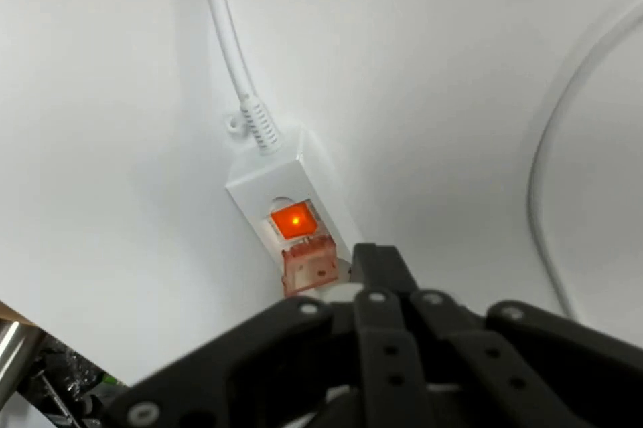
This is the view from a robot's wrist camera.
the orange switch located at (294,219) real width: 2.1 centimeters.
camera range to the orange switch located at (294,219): 27.2 centimeters.
